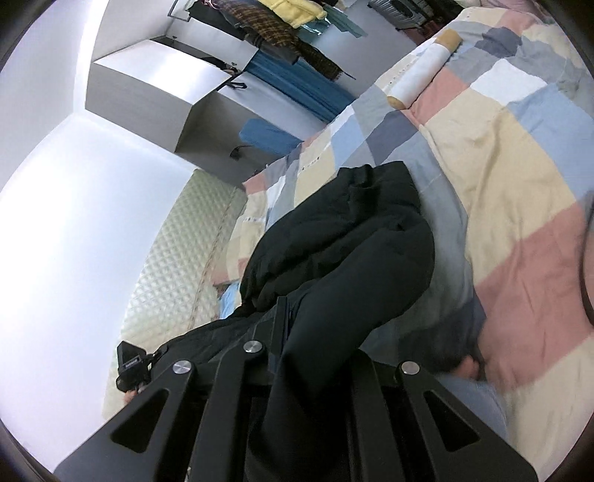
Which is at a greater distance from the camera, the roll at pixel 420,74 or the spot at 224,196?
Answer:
The spot at 224,196.
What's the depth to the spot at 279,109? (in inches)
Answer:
71.2 inches.
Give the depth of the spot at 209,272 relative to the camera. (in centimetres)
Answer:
128.6 centimetres.
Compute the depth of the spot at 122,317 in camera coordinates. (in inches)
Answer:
37.5 inches.
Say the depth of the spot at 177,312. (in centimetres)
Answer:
108.7 centimetres.
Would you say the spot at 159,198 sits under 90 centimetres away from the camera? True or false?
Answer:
False.
